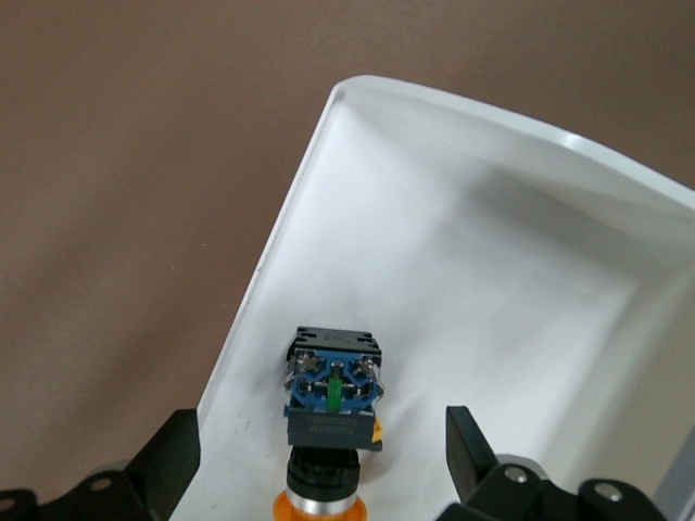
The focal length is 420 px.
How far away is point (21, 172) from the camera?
0.36m

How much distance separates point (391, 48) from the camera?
1.208 ft

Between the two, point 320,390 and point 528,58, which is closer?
point 320,390

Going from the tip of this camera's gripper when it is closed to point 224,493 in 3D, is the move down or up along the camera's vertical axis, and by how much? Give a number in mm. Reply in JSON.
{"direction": "down", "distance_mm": 45}

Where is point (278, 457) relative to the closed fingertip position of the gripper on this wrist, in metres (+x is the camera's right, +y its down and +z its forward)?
(-0.022, 0.029, 0.026)

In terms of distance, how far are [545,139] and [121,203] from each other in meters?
0.36

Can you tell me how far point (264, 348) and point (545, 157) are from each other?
12.9cm

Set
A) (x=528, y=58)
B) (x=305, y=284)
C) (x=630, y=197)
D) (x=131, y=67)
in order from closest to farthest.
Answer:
(x=630, y=197)
(x=305, y=284)
(x=131, y=67)
(x=528, y=58)

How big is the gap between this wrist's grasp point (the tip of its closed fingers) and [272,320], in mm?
43

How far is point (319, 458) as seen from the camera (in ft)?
0.53

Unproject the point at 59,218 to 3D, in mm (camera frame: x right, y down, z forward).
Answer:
(-258, -39, 369)

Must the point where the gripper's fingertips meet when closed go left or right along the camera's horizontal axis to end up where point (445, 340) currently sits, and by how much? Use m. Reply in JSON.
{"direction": "right", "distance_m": 0.053}

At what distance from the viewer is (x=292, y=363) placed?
0.16 metres

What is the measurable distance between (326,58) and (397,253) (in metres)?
0.26

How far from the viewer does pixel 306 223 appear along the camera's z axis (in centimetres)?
16.9

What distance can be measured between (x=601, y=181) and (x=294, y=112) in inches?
11.37

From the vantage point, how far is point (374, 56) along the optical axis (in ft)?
1.21

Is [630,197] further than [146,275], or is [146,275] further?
[146,275]

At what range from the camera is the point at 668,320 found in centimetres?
17.8

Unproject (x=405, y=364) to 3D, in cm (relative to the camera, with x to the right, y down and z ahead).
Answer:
(2.5, 4.5, 18.7)

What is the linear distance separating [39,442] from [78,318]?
13.0 centimetres

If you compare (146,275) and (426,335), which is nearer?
(426,335)

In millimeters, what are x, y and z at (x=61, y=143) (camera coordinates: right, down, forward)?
(-249, -102, 358)

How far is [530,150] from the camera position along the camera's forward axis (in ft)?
0.45

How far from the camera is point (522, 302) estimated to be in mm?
186

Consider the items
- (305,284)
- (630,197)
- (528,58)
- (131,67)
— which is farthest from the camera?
(528,58)

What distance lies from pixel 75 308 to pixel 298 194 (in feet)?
1.07
